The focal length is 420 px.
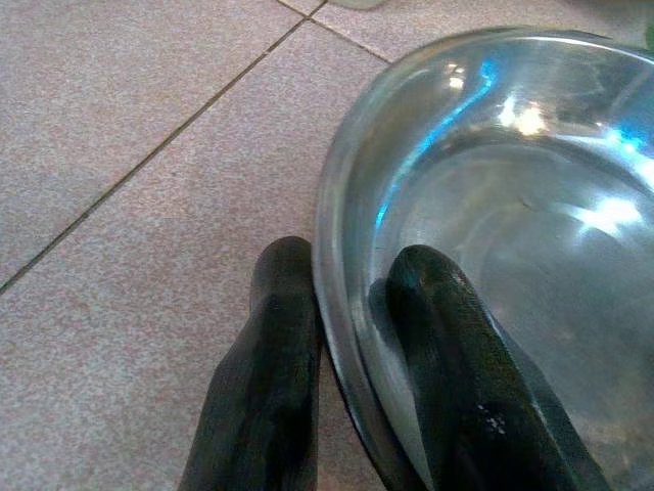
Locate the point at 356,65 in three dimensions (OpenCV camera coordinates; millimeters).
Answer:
(11, -71, 160)

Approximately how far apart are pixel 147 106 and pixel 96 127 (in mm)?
17

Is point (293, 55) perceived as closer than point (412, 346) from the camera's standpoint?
No

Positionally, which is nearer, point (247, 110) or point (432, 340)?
point (432, 340)

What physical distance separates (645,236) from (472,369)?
0.115 m

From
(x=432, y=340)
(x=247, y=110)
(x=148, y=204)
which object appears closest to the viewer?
(x=432, y=340)

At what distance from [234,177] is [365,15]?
9.8 cm

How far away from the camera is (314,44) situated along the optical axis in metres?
0.164

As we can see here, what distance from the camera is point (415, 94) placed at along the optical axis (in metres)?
0.129

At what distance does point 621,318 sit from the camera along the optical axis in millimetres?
122

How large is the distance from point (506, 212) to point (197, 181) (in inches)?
3.96

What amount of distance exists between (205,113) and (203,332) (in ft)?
0.251

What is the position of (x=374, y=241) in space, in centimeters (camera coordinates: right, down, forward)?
(1.3, -0.1, 11.5)

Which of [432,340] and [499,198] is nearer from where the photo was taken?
[432,340]

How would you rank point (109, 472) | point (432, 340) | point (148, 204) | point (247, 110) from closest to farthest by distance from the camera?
1. point (432, 340)
2. point (109, 472)
3. point (148, 204)
4. point (247, 110)

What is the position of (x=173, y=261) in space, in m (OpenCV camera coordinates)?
(-0.043, 0.004, 0.115)

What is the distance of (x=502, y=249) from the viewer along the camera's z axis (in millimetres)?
129

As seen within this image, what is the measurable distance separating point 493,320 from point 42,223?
118 millimetres

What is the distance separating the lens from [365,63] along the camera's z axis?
161 mm

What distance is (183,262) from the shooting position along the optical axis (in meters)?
0.115

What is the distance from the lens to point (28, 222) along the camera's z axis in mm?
113

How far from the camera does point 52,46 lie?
142 mm

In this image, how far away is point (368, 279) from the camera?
9.7 cm
